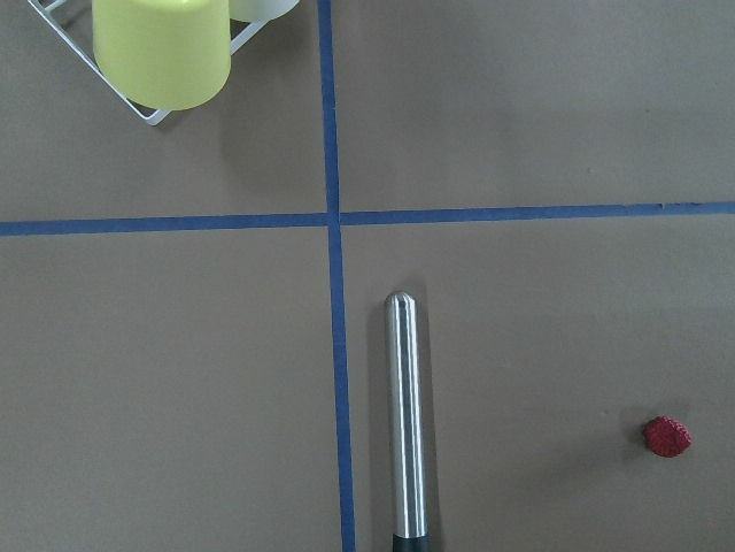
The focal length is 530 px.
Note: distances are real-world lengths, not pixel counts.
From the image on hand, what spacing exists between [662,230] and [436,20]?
24.5cm

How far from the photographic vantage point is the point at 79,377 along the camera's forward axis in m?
0.38

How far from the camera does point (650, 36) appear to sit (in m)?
0.44

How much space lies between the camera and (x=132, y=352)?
1.247 feet

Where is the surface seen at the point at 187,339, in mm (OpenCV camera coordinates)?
(-130, 44, 385)

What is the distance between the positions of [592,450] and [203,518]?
296 millimetres

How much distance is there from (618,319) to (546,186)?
119 mm

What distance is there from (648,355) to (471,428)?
0.15 m

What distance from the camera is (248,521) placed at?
1.262ft

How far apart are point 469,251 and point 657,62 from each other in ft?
0.73

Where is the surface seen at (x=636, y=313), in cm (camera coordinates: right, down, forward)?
(21.4, 2.7, 42.5)

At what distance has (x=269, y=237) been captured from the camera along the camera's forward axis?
1.294ft

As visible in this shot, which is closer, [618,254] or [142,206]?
[142,206]

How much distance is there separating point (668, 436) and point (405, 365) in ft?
0.68

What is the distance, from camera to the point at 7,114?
14.83 inches

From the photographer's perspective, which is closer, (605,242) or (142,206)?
(142,206)

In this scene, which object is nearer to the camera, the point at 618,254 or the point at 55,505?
the point at 55,505

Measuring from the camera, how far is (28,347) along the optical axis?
14.65 inches

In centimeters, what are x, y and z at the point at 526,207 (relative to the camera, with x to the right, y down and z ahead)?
(12.4, -5.6, 41.8)

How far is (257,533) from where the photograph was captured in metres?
0.39

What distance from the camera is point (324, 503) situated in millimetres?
391
